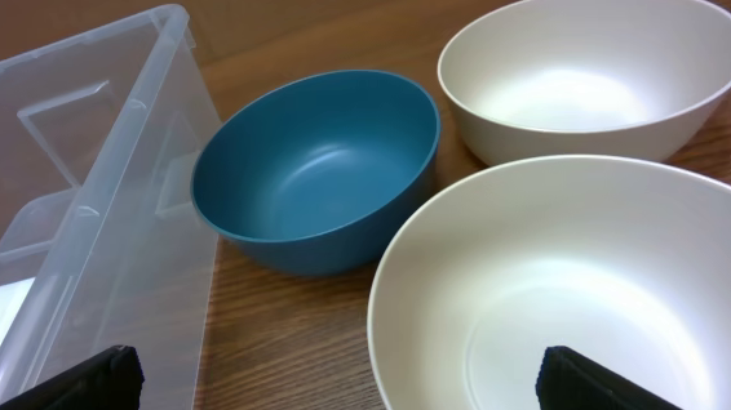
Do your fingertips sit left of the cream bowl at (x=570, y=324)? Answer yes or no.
yes
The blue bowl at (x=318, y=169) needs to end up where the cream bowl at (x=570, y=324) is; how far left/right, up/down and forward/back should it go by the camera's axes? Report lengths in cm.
right: 13.3 centimeters, then down: 9.4 centimeters, then back: 13.3 centimeters
